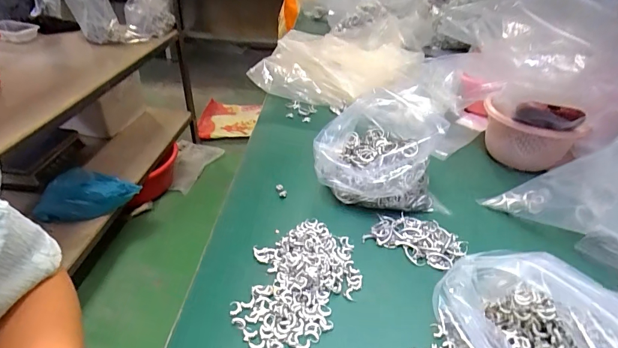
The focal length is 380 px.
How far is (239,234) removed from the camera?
17.88 inches

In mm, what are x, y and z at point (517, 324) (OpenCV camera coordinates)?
(182, 131, 336)

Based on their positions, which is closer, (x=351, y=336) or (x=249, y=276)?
(x=351, y=336)

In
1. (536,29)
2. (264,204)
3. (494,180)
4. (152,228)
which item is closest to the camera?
(264,204)

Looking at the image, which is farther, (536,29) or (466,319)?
(536,29)

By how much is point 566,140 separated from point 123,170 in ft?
4.790

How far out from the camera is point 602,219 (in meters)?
0.453

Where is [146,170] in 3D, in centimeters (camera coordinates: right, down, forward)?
(-64.6, -1.3, 152.2)

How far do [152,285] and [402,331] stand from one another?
3.398 ft

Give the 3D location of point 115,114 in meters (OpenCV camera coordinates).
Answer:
(-0.811, -0.250, 1.608)

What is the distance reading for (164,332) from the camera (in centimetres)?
113.4

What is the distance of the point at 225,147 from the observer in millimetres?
1862

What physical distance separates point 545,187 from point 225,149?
153.1 centimetres

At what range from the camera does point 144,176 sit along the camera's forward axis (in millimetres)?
1517

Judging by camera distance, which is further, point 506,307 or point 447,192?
point 447,192

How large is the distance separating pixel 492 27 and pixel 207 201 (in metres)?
1.155

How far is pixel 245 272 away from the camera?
408mm

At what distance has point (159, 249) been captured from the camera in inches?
52.06

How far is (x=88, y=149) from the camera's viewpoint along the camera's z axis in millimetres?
1531

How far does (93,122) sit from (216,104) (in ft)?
2.924

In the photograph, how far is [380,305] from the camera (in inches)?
15.10

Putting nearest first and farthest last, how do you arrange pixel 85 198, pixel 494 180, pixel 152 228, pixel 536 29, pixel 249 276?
pixel 249 276 → pixel 494 180 → pixel 536 29 → pixel 85 198 → pixel 152 228

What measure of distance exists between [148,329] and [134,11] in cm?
124.2
